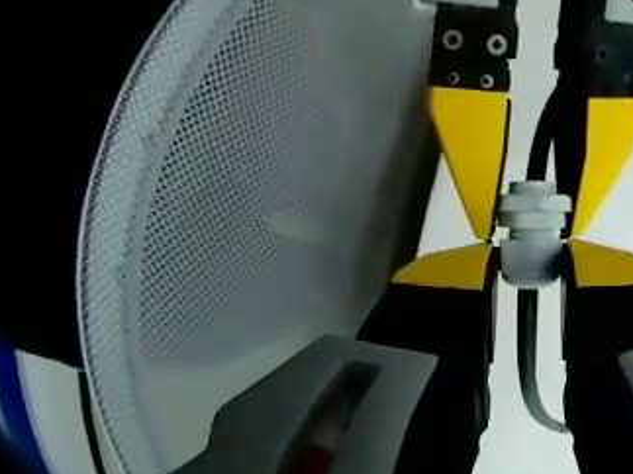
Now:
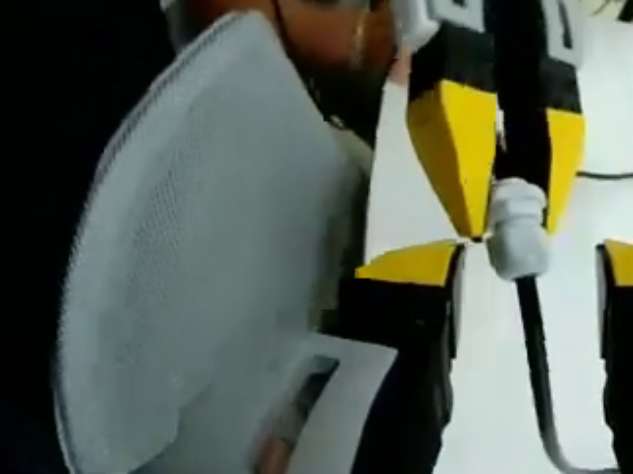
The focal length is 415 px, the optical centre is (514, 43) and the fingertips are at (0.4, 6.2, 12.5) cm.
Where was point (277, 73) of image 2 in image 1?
out of view
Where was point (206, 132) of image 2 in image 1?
[256, 25]
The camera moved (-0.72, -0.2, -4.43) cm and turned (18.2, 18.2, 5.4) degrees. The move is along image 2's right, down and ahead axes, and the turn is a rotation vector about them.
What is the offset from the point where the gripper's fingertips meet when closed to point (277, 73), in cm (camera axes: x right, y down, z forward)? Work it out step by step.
Match in image 1: out of view, so can't triangulate
Depth by eye ≈ 26.5 cm
Right of the camera ≈ -17.2 cm
Down from the camera ≈ 2.1 cm
Offset = (right, down, depth) − fingertips = (-17.2, 2.1, 26.5) − (0.4, 6.2, 12.5) = (-17.6, -4.1, 14.0) cm
Between the fingers? no
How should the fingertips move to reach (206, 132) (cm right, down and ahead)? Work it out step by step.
Match in image 1: (256, 25)
Lens distortion: too large to triangulate
Depth by eye ≈ 19.6 cm
Right of the camera ≈ -18.6 cm
Down from the camera ≈ 5.3 cm
Offset = (right, down, depth) − fingertips = (-18.6, 5.3, 19.6) − (0.4, 6.2, 12.5) = (-19.0, -0.9, 7.1) cm
Between the fingers? no
